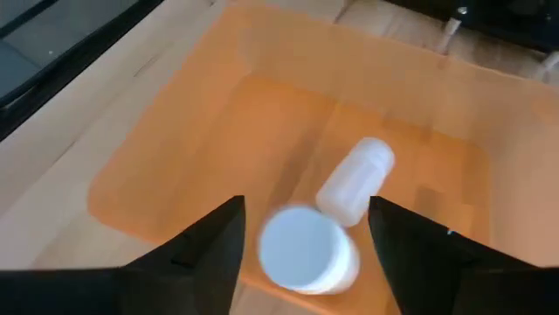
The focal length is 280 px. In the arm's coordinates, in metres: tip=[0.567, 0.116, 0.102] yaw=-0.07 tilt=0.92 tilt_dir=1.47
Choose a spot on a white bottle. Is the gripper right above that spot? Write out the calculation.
White bottle: pixel (307, 249)
Where the gripper would land: (304, 227)
Offset right in the image ≈ 0.002 m
Offset up in the image ≈ -0.010 m
Image right, in the arm's axes = (cos(yaw), sin(yaw)) = (cos(-0.07), sin(-0.07)) = (0.998, -0.070)
Image up, in the arm's axes = (-sin(yaw), cos(yaw)) = (0.070, 0.998)
Move = offset right × image right + offset up × image up = 0.002 × (0.998, -0.070) + (-0.010) × (0.070, 0.998) = (0.001, -0.010) m
Target = tip + move = (0.567, 0.116) + (0.001, -0.010) = (0.568, 0.106) m
Length of the move = √(0.001² + (-0.010)²) = 0.010 m
Lined up (within 0.02 m)? 0.010 < 0.02, so yes
